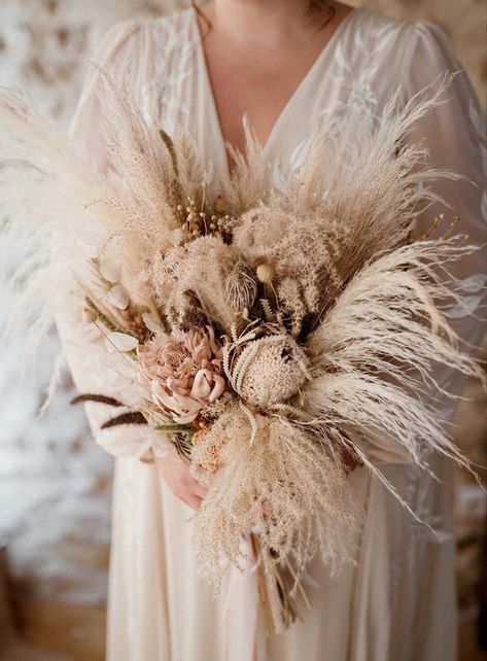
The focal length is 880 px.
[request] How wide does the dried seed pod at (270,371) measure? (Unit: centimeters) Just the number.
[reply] 7.9
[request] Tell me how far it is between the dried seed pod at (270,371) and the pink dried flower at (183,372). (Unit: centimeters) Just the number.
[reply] 9.5
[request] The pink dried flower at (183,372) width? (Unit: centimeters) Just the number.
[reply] 9.8
